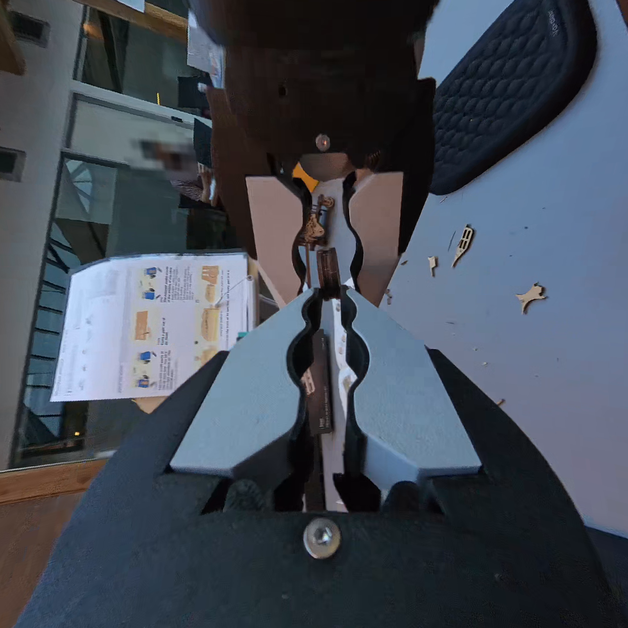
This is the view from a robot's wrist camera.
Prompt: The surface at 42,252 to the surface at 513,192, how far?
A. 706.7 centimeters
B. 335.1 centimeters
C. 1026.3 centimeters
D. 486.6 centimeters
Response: D.

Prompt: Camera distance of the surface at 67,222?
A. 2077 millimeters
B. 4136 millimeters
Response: B.

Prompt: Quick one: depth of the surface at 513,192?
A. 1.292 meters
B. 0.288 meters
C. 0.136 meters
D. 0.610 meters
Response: B.

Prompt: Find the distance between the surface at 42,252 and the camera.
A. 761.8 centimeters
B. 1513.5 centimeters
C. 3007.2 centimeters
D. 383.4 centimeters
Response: D.

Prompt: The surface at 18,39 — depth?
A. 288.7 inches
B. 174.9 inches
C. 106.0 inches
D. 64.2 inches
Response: B.

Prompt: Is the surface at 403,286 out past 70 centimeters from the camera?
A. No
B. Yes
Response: A.

